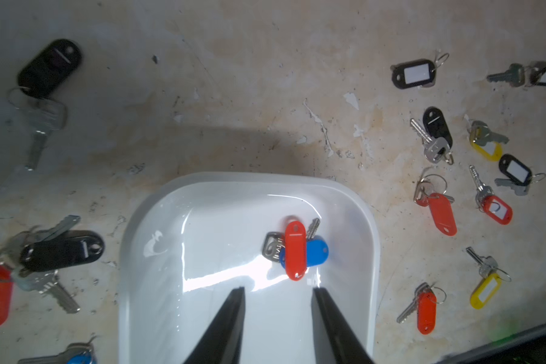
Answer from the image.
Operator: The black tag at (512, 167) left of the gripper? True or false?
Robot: false
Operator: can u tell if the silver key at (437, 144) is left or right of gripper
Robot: Right, no doubt.
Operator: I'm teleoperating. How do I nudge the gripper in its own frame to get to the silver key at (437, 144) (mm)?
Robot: Measured from the fingertips in the gripper's own frame, the silver key at (437, 144) lies 166 millimetres to the right, 22 millimetres up and 152 millimetres forward.
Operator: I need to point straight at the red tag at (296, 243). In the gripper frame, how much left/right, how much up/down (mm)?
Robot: To line the gripper up with the red tag at (296, 243) in its own frame, it should move 10 millimetres to the right and 42 millimetres down.
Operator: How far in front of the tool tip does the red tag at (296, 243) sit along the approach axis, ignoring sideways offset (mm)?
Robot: That'd be 79 millimetres.
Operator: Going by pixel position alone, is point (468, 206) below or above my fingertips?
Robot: In the camera image, point (468, 206) is above the fingertips.
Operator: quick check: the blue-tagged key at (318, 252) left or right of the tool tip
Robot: Right!
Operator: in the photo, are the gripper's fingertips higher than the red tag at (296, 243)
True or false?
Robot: False.
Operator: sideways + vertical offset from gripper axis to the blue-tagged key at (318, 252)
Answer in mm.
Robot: The alignment correction needed for the blue-tagged key at (318, 252) in gripper coordinates is 32 millimetres to the right and 55 millimetres down.
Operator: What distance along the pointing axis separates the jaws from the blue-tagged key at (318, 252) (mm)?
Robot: Something like 82 millimetres.
